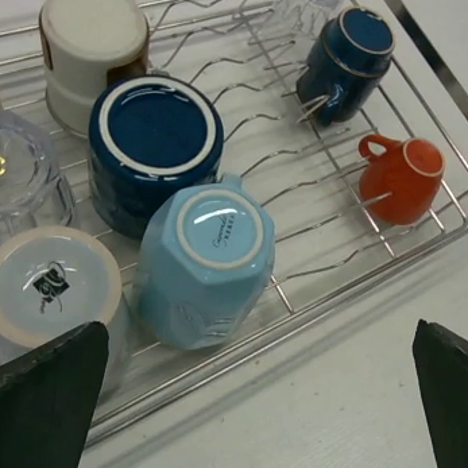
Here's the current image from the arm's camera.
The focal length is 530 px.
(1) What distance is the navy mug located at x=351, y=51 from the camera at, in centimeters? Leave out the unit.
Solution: 40.9
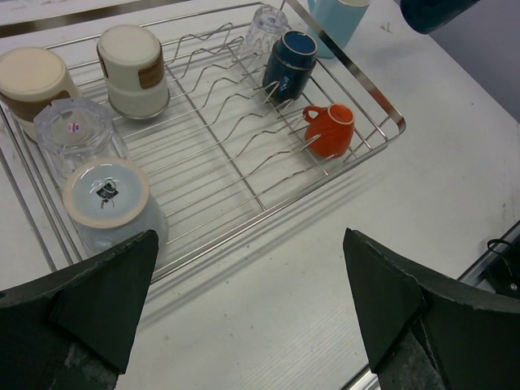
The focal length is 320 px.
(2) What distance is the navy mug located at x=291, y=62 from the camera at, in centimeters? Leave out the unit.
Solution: 41.6
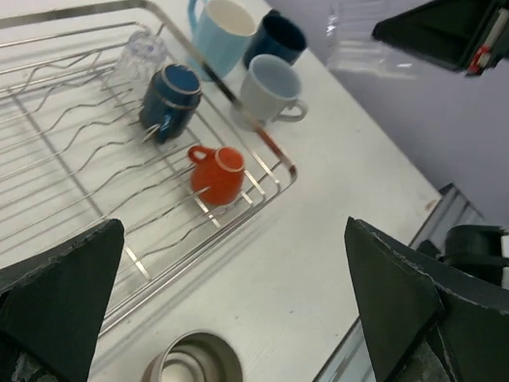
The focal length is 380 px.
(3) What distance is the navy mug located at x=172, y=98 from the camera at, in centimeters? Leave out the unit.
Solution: 44.2
